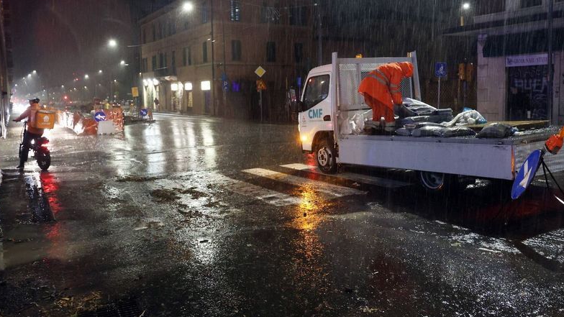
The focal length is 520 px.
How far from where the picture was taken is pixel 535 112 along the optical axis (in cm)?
2436

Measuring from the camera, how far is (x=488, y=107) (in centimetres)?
2612

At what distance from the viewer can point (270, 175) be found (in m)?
11.7

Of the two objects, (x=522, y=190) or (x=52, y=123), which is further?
(x=52, y=123)

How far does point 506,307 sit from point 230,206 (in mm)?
5043

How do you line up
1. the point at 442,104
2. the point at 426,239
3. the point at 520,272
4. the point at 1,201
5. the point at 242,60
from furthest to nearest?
the point at 242,60 → the point at 442,104 → the point at 1,201 → the point at 426,239 → the point at 520,272

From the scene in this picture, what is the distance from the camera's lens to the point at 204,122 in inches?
1425

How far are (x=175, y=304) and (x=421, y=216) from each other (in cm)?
427

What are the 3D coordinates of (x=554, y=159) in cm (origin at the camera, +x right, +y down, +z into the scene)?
(398, 2, 767)

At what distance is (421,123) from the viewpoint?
31.0 feet

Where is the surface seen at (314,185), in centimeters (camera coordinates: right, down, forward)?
(65, 53, 1032)

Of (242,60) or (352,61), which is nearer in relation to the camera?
(352,61)

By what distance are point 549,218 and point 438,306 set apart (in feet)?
12.4

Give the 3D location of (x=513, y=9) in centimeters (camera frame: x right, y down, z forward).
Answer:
(1080, -695, 2465)

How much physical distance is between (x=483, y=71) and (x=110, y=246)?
77.7 feet

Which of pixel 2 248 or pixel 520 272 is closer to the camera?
pixel 520 272

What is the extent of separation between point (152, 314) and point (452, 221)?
15.1 ft

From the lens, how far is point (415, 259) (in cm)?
574

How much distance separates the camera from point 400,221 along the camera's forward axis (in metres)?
7.44

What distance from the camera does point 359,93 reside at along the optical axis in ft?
36.6

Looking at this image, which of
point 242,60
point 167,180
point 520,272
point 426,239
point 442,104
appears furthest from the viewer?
point 242,60

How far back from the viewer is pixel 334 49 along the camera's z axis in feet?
164

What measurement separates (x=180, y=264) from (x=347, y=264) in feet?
6.09
